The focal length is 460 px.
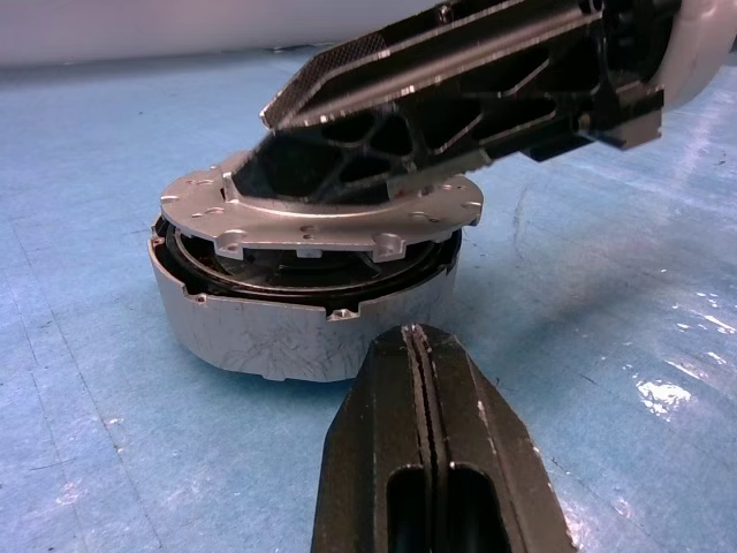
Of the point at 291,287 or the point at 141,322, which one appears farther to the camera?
the point at 141,322

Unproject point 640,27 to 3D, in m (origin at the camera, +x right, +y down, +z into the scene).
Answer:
(0.056, -0.053, 0.093)

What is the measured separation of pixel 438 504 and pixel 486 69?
0.073 meters

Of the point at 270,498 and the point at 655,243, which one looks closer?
the point at 270,498

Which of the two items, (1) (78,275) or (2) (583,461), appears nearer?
(2) (583,461)

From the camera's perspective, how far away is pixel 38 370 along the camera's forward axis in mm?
136

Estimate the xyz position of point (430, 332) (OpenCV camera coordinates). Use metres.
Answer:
(0.012, 0.010, 0.091)

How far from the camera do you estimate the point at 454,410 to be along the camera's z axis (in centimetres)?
6.8

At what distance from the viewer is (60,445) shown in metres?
0.116

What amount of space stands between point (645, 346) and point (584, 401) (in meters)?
0.041

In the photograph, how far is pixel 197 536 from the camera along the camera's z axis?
99 mm

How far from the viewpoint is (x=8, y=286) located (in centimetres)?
16.9

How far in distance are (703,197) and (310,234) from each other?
0.274 metres

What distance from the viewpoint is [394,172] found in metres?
0.100

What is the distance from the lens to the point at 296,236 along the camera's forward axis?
0.324 feet

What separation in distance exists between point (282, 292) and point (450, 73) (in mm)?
57

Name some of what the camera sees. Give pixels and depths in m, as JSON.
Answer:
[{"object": "motor housing", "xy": [276, 327], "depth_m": 0.105}]

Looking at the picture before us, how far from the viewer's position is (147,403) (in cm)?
12.8
